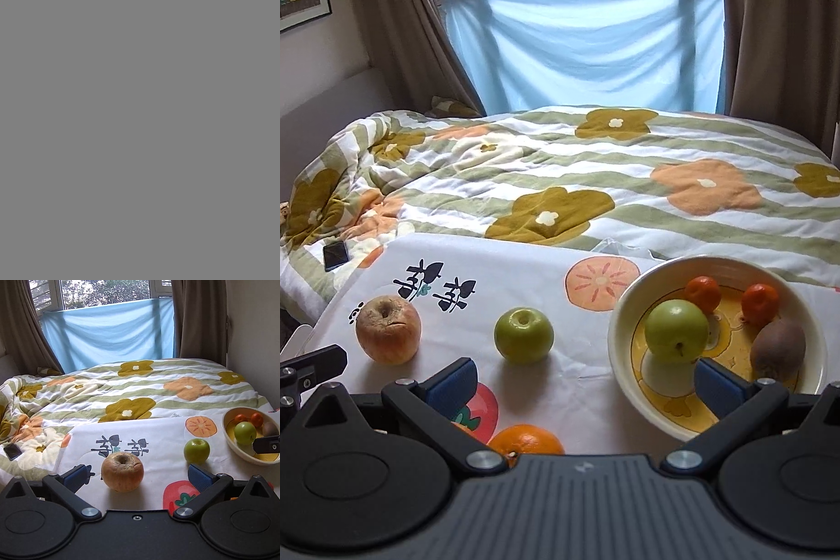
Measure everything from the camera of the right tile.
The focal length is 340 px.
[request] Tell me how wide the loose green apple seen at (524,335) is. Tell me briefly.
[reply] Looks like 2.1 inches.
